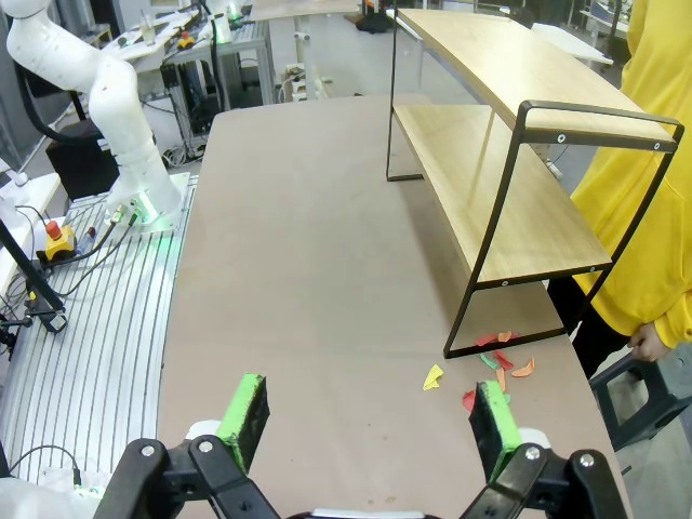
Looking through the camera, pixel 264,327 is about 0.573 m away.
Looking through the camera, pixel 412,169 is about 0.756 m away.
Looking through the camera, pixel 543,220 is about 0.398 m away.
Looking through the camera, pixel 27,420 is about 0.593 m away.
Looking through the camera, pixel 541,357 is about 0.460 m away.
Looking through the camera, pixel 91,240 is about 0.882 m away.
